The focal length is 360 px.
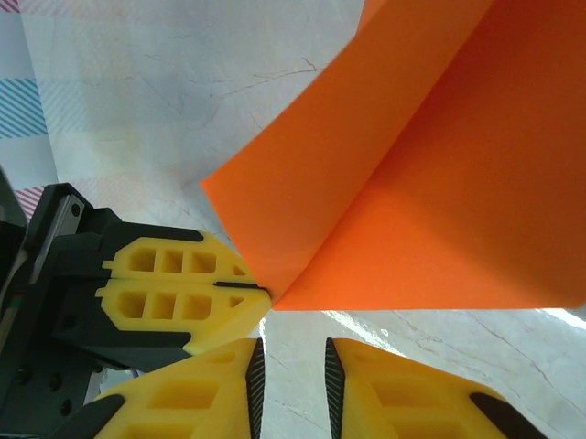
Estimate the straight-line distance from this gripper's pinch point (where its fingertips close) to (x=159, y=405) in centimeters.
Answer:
3.9

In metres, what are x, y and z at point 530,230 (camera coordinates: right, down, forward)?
(0.064, 0.003, 0.094)

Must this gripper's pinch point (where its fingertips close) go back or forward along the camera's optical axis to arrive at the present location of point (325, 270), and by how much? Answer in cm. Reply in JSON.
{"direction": "forward", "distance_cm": 5.5}

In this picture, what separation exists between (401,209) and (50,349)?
0.135m

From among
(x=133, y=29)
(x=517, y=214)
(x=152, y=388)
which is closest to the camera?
(x=152, y=388)

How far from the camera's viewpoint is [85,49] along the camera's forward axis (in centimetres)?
31.9

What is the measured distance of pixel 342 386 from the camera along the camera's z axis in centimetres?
6.6

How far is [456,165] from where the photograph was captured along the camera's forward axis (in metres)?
0.103

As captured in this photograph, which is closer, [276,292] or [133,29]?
[276,292]

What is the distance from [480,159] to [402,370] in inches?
2.45

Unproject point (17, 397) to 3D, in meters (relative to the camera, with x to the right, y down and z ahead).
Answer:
(-0.088, 0.058, 0.116)

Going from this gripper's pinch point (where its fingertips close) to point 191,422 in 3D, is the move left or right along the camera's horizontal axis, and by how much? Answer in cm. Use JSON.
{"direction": "left", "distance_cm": 1.7}

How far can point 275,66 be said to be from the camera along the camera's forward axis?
5.92 inches

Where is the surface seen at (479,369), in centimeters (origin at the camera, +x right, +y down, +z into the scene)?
(6.3, 4.9, 11.8)

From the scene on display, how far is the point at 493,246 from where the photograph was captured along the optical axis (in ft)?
0.334

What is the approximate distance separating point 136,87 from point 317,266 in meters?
0.200

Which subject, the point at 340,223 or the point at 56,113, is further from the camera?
the point at 56,113

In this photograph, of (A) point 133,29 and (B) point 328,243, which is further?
(A) point 133,29

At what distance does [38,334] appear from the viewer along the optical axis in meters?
0.126

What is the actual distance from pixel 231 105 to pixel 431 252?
4.74 inches

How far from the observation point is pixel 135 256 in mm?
146

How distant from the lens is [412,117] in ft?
0.349

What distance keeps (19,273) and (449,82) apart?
166mm

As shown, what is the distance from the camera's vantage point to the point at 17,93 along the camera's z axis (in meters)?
0.537

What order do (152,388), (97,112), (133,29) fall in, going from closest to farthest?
1. (152,388)
2. (133,29)
3. (97,112)

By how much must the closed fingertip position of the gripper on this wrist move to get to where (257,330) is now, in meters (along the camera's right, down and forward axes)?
(-0.020, 0.032, 0.126)

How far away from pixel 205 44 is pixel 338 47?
0.088 meters
